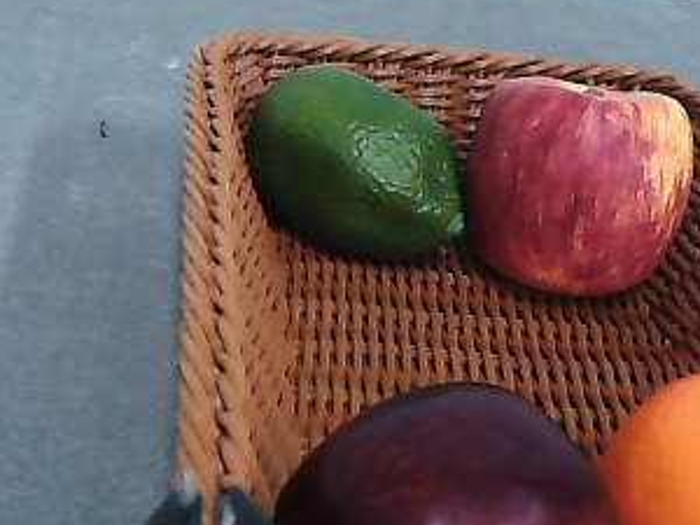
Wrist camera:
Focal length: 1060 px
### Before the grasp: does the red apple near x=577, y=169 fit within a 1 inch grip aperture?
nope

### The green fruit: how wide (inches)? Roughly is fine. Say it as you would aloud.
three inches

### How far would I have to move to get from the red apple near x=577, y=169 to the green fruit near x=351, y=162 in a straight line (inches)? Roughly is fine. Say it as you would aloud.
three inches

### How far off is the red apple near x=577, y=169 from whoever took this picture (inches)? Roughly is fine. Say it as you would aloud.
thirteen inches

